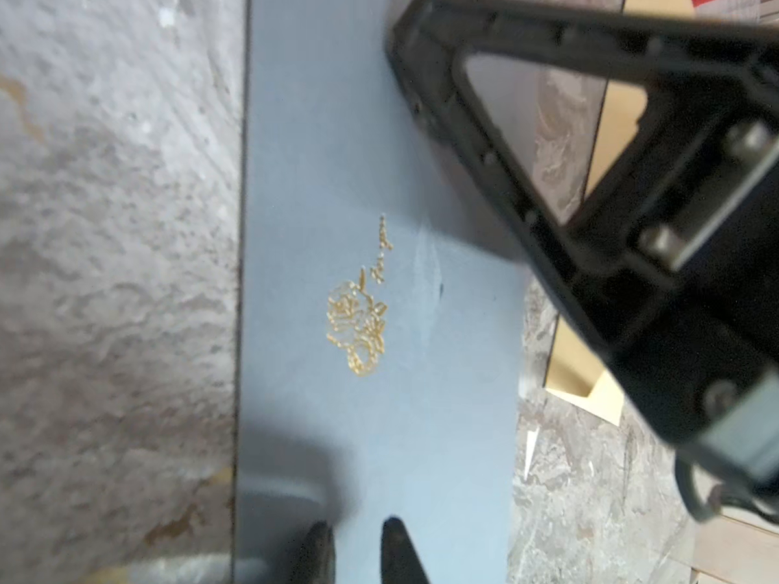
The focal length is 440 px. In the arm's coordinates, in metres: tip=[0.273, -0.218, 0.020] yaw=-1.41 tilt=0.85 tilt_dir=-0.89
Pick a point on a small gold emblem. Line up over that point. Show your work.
Small gold emblem: pixel (355, 325)
Where the gripper would land: (339, 527)
Gap right in the image ≈ 0.005 m
Gap up in the image ≈ 0.043 m
Image right, in the arm's axes = (cos(yaw), sin(yaw)) = (cos(-1.41), sin(-1.41)) = (0.160, -0.987)
Image up, in the arm's axes = (-sin(yaw), cos(yaw)) = (0.987, 0.160)
Move = gap right × image right + gap up × image up = 0.005 × (0.160, -0.987) + 0.043 × (0.987, 0.160) = (0.043, 0.002) m
Goal = tip + move = (0.273, -0.218) + (0.043, 0.002) = (0.316, -0.216) m
Length of the move = √(0.043² + 0.002²) = 0.043 m
Lined up before moving (within 0.02 m)? 0.043 ≥ 0.02, so no
